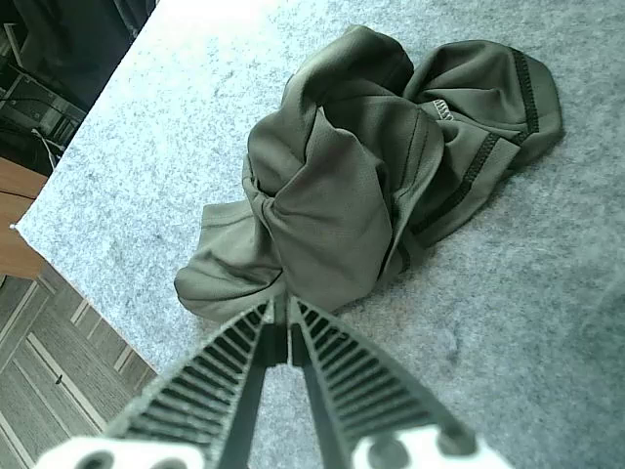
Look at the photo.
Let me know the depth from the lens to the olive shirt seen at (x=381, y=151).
24.2 centimetres

